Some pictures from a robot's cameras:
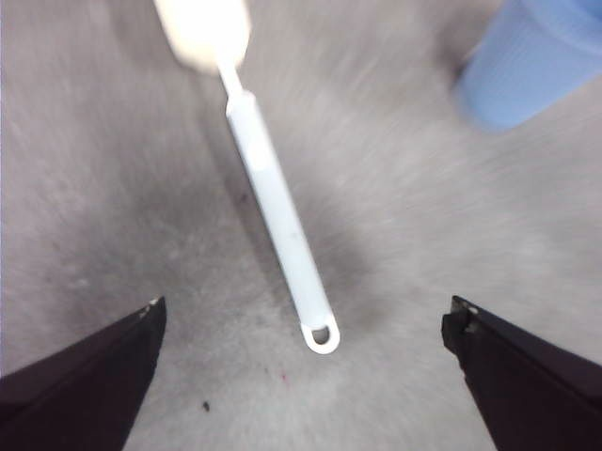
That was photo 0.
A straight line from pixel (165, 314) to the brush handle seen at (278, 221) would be 13.5 centimetres long.
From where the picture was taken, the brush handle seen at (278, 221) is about 26.1 centimetres away.
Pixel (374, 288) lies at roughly 26.6 centimetres from the camera.
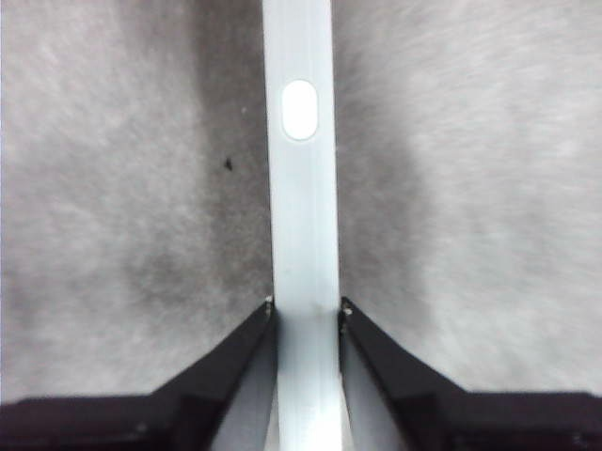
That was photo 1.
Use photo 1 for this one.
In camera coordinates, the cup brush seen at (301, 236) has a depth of 11.5 centimetres.
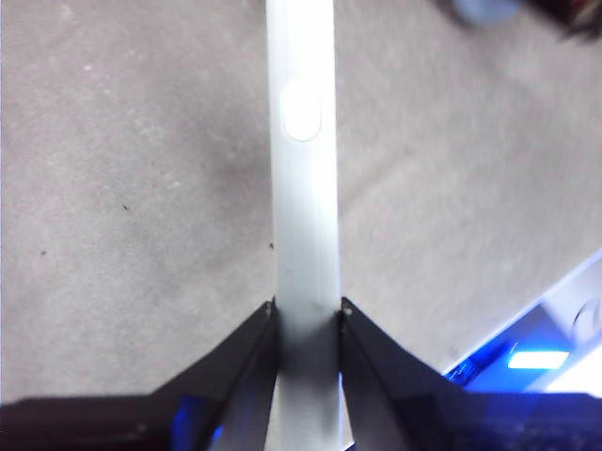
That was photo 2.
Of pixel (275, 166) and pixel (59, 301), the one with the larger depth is pixel (59, 301).
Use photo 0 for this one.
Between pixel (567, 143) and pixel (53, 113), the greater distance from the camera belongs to pixel (567, 143).
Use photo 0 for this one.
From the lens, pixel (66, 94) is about 27.8 centimetres away.
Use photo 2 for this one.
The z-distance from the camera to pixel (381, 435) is 8.4 centimetres.
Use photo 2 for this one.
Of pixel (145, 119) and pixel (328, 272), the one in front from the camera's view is pixel (328, 272).
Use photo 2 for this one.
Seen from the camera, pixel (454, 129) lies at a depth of 36.0 centimetres.
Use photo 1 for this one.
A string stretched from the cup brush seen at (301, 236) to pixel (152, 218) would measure 6.0 centimetres.
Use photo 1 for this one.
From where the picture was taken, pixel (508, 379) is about 15.2 centimetres away.
